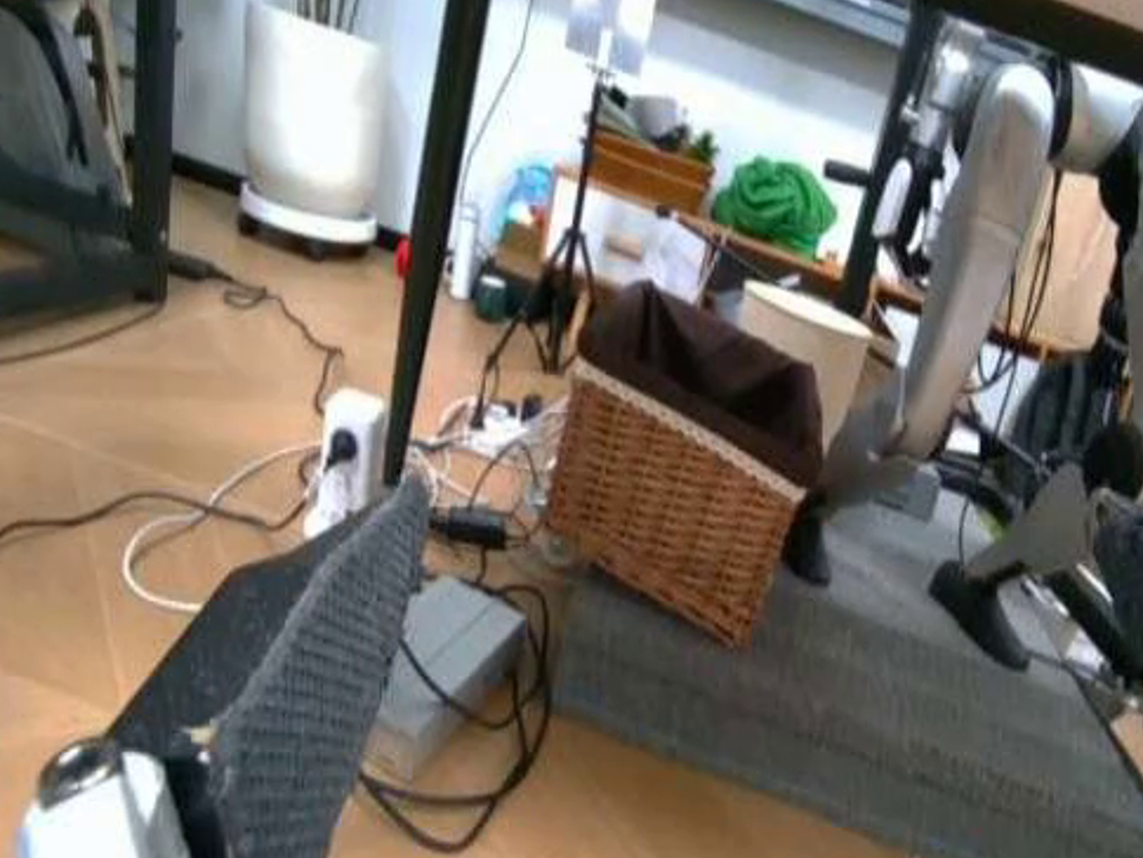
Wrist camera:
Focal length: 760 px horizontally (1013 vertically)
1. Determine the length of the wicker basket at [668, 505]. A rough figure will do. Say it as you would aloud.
Thirty centimetres.
